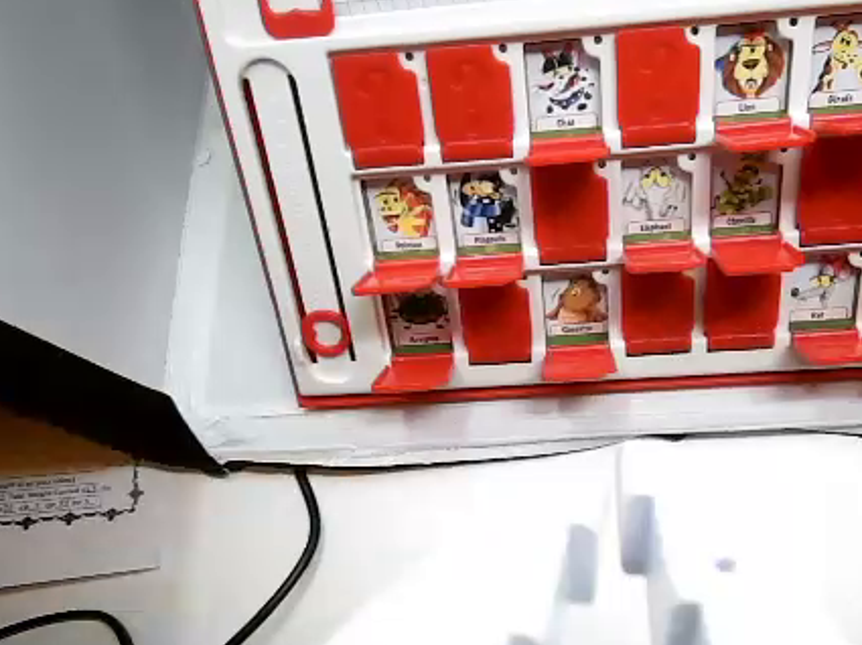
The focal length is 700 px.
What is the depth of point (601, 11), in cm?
23.2
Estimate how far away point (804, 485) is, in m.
0.288
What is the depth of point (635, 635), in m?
0.275
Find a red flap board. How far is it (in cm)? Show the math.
Location: (378, 94)
Edge pixels: (341, 114), (418, 103)
Span in pixels = sqrt((418 - 341)^2 + (114 - 103)^2) = 78 px
Actual span: about 2.7 cm
Depth = focal length * actual span / span in pixels = 700 * 2.7 / 78 = 24.2 cm
